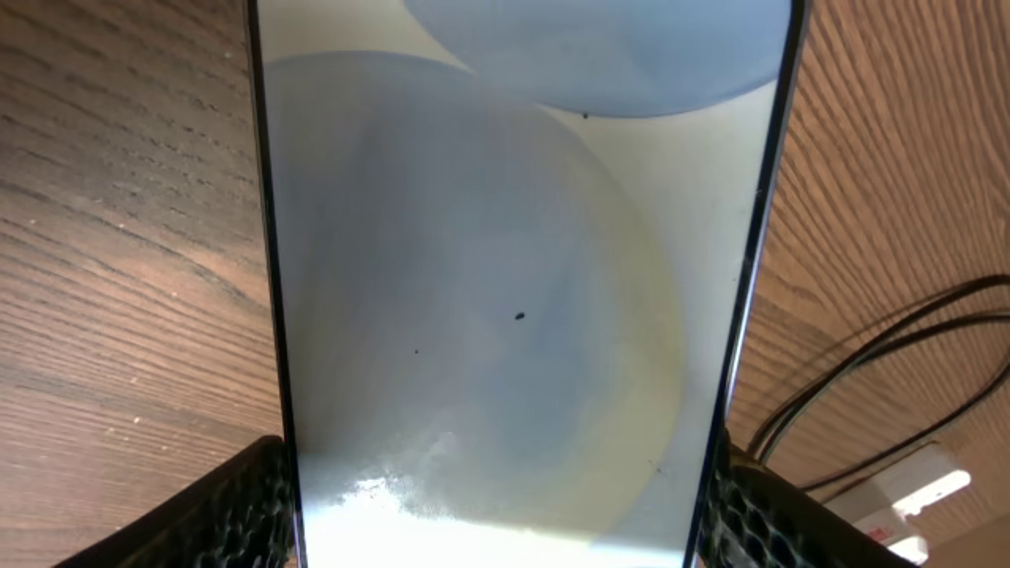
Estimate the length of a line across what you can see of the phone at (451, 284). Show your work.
Actual size: about 7.5 cm
Opposite edges: (270, 284), (751, 284)
Size in pixels = 751 - 270 = 481 px
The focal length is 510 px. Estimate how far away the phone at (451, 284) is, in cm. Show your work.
Distance from the camera = focal length * actual size / size in pixels = 510 * 7.5 / 481 = 8.0 cm
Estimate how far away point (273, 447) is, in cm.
8.6
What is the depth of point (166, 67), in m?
0.120
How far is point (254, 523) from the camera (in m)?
0.078
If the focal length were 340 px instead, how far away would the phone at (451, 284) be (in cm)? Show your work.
Distance from the camera = focal length * actual size / size in pixels = 340 * 7.5 / 481 = 5.3 cm
